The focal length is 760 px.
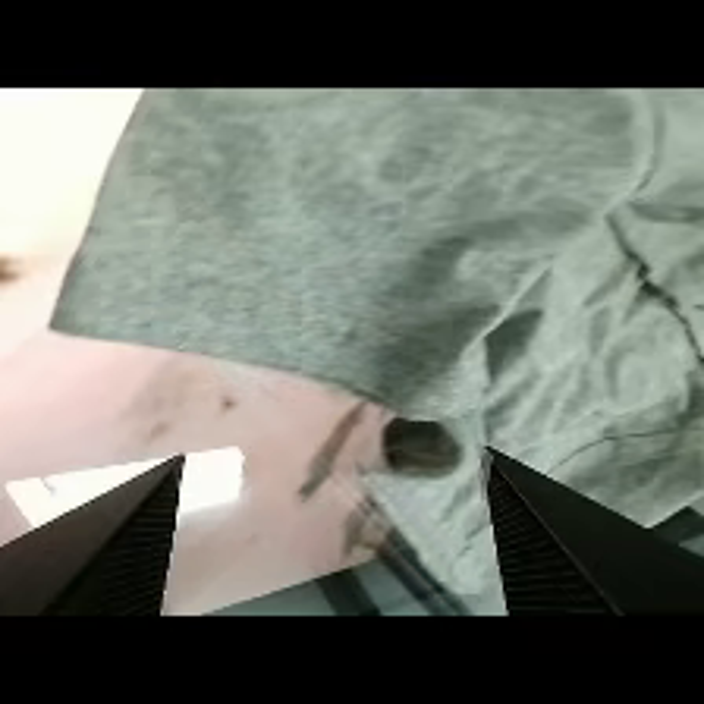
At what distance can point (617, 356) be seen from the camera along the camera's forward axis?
1.346 ft

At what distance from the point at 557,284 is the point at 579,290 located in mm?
17

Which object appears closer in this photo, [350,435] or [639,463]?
[350,435]

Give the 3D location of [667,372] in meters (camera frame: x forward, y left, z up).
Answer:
(0.443, -0.200, -0.005)

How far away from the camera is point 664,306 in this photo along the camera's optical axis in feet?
1.359

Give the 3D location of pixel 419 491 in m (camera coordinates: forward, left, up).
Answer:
(0.363, -0.044, -0.061)

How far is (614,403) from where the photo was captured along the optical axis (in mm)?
425

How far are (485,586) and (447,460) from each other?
10.8cm

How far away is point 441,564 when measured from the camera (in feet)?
1.309

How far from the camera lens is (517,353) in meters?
0.368

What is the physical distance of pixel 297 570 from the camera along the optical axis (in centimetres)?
34.3

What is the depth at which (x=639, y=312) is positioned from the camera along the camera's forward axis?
0.406m

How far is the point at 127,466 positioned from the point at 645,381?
0.306 metres

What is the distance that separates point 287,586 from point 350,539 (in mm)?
36

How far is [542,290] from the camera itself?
36.5 cm

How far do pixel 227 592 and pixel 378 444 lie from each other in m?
0.091

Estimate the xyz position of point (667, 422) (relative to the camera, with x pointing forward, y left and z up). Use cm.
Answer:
(47.8, -21.6, -3.7)

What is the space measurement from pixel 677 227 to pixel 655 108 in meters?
0.080

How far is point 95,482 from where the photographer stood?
0.255 meters
